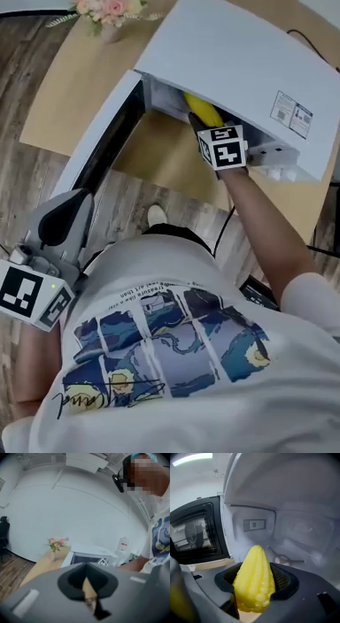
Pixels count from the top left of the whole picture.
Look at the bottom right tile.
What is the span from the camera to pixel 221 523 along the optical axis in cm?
14.1

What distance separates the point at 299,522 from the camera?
0.18 m

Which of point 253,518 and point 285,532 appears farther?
point 285,532

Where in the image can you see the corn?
(253, 577)

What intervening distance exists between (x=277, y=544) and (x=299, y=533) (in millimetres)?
122

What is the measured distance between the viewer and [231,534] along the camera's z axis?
0.528 feet

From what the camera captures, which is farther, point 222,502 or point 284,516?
point 284,516

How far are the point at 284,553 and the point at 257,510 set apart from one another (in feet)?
0.68

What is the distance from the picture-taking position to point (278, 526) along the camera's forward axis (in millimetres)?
266

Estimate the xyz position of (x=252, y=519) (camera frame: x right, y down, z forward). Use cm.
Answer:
(-1.1, -8.0, 21.0)

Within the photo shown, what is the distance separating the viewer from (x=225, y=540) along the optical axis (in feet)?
0.54

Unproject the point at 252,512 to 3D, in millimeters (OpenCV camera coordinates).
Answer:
(-12, -100, 187)

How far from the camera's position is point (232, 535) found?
0.542 ft

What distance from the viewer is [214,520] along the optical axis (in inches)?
5.14

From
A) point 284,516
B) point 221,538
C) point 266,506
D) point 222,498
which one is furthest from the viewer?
point 284,516

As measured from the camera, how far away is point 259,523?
24.1 centimetres

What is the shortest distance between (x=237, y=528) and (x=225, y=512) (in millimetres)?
68

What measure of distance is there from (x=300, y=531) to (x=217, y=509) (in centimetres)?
33.8
